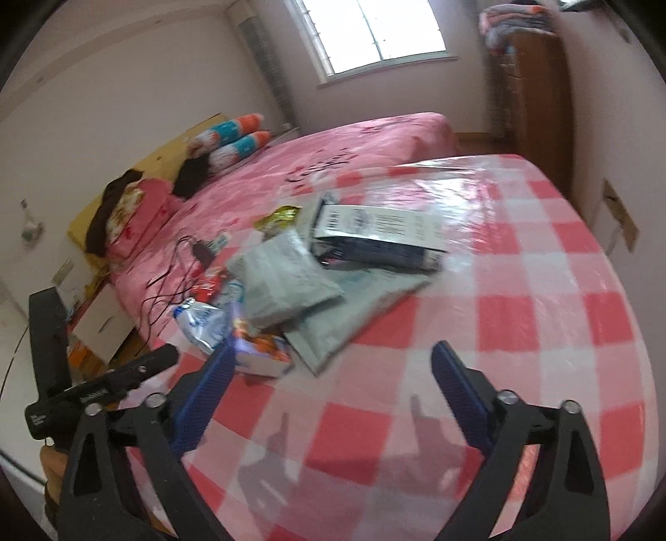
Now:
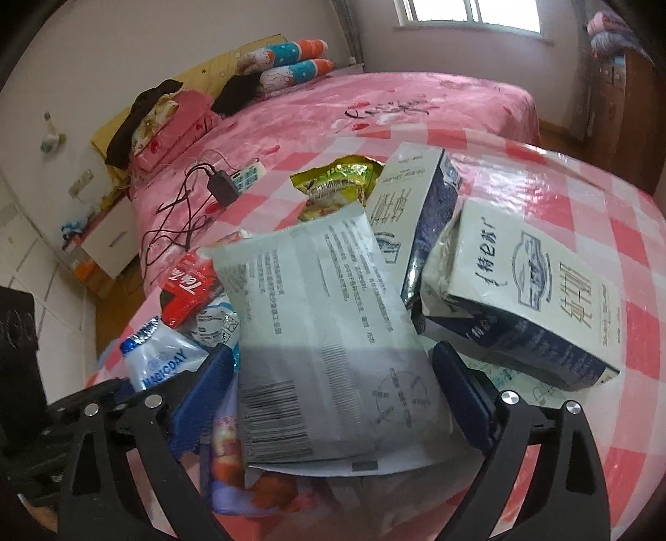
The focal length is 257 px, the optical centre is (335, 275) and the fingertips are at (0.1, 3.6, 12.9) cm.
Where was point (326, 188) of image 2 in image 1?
[271, 225]
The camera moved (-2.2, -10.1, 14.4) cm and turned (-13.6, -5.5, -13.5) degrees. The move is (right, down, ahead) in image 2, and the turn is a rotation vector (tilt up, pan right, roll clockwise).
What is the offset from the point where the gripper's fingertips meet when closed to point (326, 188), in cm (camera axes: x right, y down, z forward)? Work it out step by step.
In image 1: (271, 225)
Lens distortion: small
Corrected for the turn = (271, 225) rotated by (13.6, 5.5, 13.5) degrees = (314, 147)
Disparity in y = 147 - 188 = -41 px
Pixels from centre = 147 - 275 = -128 px
Depth = (focal length * move down - pixels from centre * move ahead) / disparity = (257 * (-10.1) - (-128) * 14.4) / (-41) = (-2595.7 - (-1843.2)) / (-41) = -752.5 / (-41) = 18.4 cm
Right of the camera ~ -0.7 cm
Down from the camera ~ -6.6 cm
From the fingertips = (right, down, depth) - fingertips = (-0.7, -6.6, 18.4) - (0.1, 3.6, 12.9) = (-0.8, -10.2, 5.5) cm
Between the fingers? no
